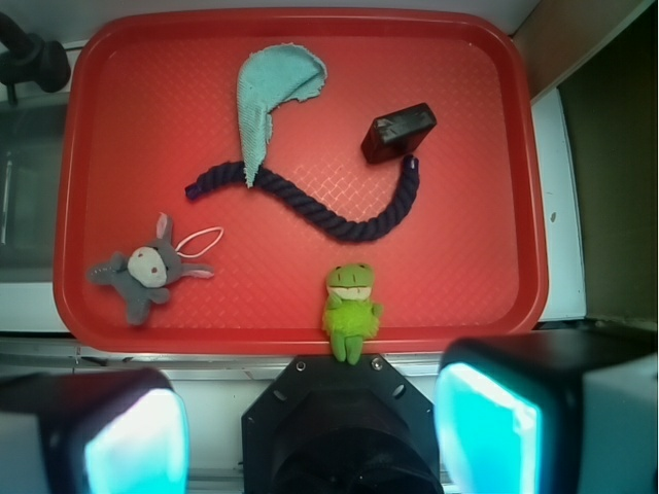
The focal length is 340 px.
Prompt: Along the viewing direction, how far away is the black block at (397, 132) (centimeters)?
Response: roughly 27.2 centimeters

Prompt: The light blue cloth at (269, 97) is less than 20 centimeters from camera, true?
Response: no

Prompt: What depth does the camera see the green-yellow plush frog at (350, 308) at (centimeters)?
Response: roughly 26.1 centimeters

